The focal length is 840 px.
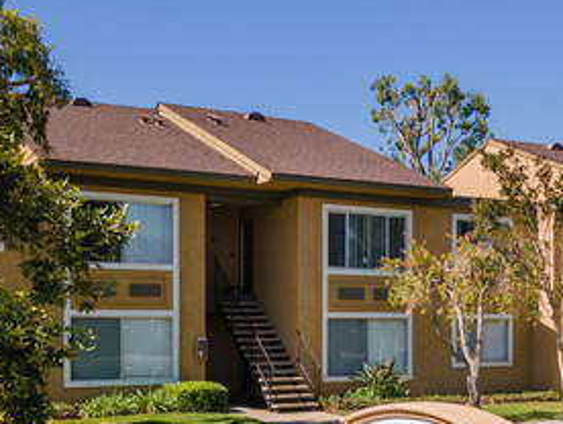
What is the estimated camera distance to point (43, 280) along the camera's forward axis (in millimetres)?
10544

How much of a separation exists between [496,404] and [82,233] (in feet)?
52.8

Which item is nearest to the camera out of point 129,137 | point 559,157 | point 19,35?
point 19,35

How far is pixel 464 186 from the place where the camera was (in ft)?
112

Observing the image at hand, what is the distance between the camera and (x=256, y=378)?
2536 centimetres

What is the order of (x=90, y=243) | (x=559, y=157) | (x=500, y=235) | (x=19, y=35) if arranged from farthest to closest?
(x=559, y=157) → (x=19, y=35) → (x=500, y=235) → (x=90, y=243)

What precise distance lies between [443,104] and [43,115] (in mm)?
37165

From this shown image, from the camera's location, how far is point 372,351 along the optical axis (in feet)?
85.0

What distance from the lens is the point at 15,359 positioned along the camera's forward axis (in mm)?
8626

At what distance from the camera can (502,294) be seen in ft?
58.5

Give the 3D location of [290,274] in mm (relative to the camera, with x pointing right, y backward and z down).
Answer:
(306, -25612, 1925)

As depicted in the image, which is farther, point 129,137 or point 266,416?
point 129,137

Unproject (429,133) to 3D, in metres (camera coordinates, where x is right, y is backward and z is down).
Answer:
(9.31, -52.55, -4.86)

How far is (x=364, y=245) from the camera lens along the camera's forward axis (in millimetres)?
26109

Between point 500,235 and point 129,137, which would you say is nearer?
point 500,235

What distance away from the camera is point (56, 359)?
9.10 m

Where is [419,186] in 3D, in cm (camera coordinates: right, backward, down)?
(423, -2553, -76)

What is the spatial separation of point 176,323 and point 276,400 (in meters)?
3.64

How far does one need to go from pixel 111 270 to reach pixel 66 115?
19.2 ft

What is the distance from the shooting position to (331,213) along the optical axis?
2568 centimetres

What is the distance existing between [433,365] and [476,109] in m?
28.7

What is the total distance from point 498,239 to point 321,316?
11.4 m

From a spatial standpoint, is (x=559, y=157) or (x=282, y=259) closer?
(x=282, y=259)
